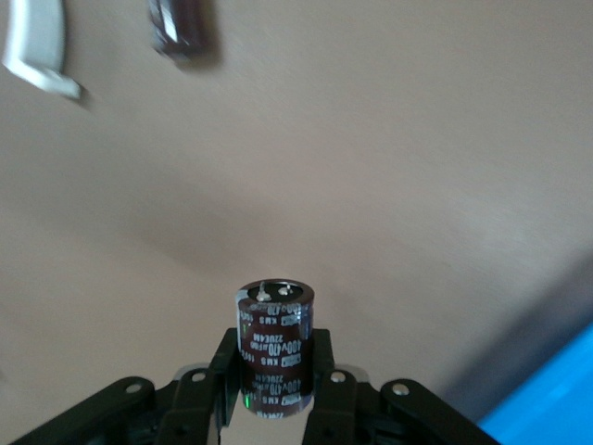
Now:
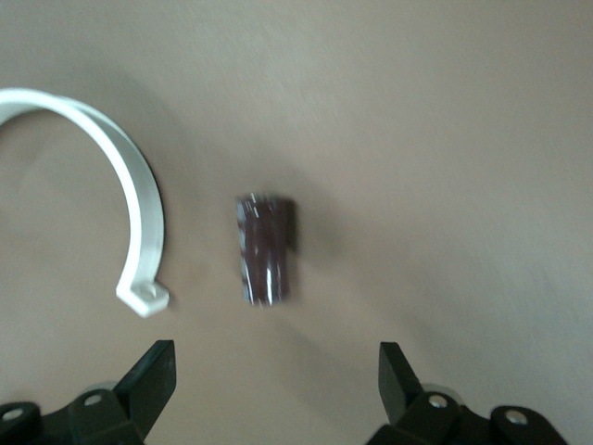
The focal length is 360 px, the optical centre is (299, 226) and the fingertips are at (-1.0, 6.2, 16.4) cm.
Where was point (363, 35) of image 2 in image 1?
out of view
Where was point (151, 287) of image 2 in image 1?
[53, 73]
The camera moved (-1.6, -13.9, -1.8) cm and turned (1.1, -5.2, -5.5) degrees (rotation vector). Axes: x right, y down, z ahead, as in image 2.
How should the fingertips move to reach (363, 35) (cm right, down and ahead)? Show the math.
Match in image 1: out of view, so can't triangulate
Depth ≈ 19.8 cm
Right of the camera = (x - centre x) × depth / focal length = (363 - 299) × 19.8 / 360 = 3.5 cm
Down from the camera = (y - centre y) × depth / focal length = (35 - 226) × 19.8 / 360 = -10.5 cm
From the fingertips = (right, down, depth) - fingertips = (3.5, -10.5, 19.8) - (-1.0, 6.2, 16.4) = (4.5, -16.7, 3.4) cm
Between the fingers? no
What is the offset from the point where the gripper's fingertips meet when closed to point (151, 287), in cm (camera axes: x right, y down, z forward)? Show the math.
Match in image 1: (53, 73)
Lens distortion: small
With the camera's turn undone = (53, 73) rotated by (-1.1, 5.2, 5.5) degrees = (114, 69)
Disparity in y = 69 - 287 = -218 px
Pixels from centre = 69 - 226 = -157 px
Depth = (focal length × move down - pixels from centre × move ahead) / disparity = (360 × (-13.9) - (-157) × (-1.8)) / (-218) = (-5004 - 282.6) / (-218) = -5286.6 / (-218) = 24.3 cm
Right of the camera = (x - centre x) × depth / focal length = (151 - 299) × 24.3 / 360 = -10.0 cm
Down from the camera = (y - centre y) × depth / focal length = (287 - 226) × 24.3 / 360 = 4.1 cm
From the fingertips = (right, down, depth) - fingertips = (-10.0, 4.1, 24.3) - (-1.0, 6.2, 16.4) = (-9.0, -2.1, 7.9) cm
Between the fingers? no
